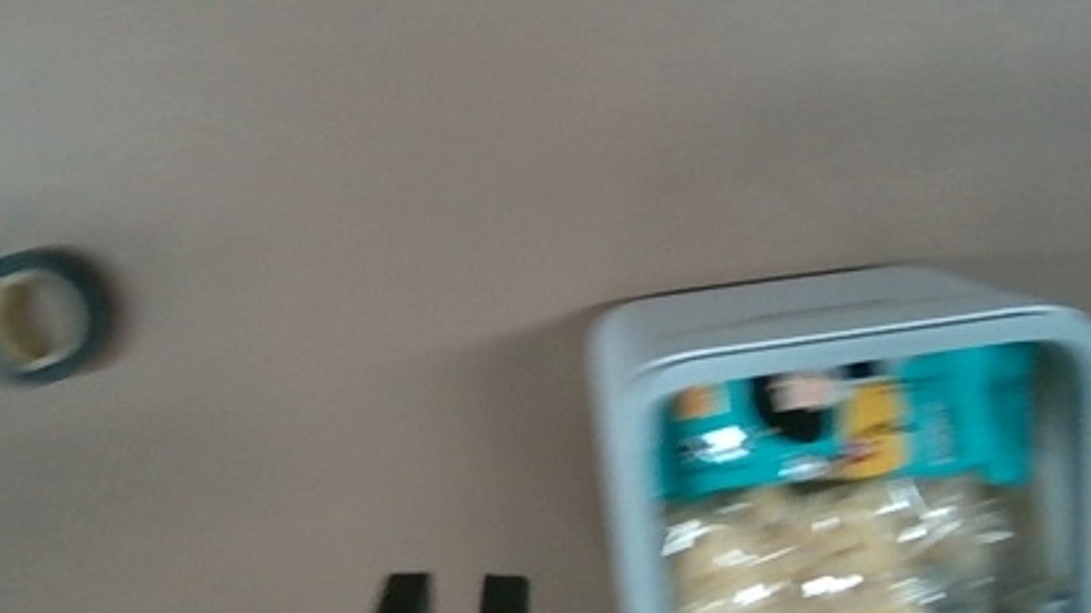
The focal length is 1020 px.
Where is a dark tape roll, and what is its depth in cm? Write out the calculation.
Position in the image: (35, 316)
Opposite edges: (20, 251), (53, 383)
Apparent span = sqrt((53 - 20)^2 + (383 - 251)^2) = 136 px
Actual span: about 5.3 cm
Distance from the camera = focal length * actual span / apparent span = 1020 * 5.3 / 136 = 39.8 cm
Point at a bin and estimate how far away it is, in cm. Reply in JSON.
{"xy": [625, 444], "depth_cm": 30.0}
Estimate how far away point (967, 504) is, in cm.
31.6
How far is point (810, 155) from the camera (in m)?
0.401
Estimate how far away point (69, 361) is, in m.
0.396
